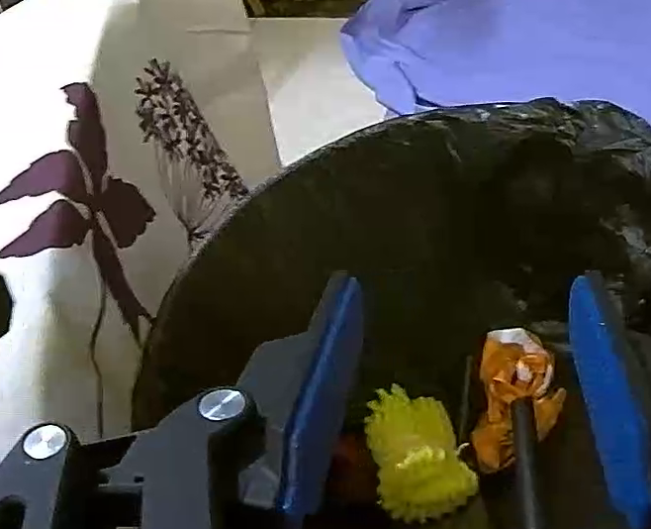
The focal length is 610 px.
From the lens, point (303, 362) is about 9.4 centimetres away.
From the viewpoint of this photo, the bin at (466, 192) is 31.6 centimetres away.
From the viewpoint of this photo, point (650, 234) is 26.3 centimetres away.
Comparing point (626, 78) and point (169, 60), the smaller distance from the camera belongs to point (169, 60).
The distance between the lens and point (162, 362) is 27.2 centimetres.
